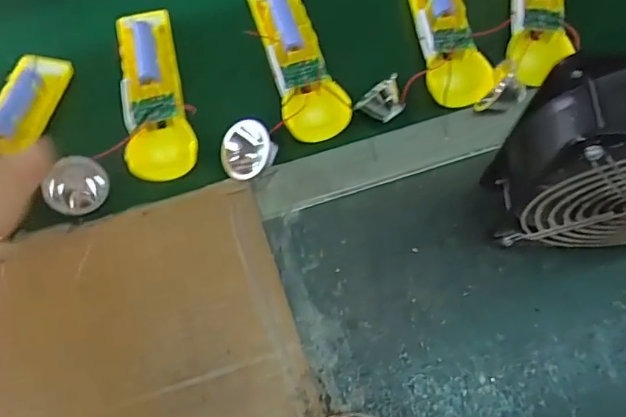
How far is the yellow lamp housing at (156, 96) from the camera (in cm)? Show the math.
Opposite edges: (153, 10), (164, 182)
Real span ~ 13.9 cm
Span in the image = sqrt((164 - 153)**2 + (182 - 10)**2) = 172 px
Focal length ~ 510 px
Distance = focal length * real span / span in the image = 510 * 13.9 / 172 = 41.2 cm
